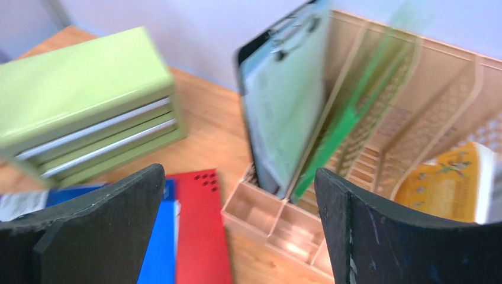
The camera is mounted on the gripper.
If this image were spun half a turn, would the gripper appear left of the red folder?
Yes
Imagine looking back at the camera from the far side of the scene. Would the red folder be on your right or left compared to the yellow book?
Right
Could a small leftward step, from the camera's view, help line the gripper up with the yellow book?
No
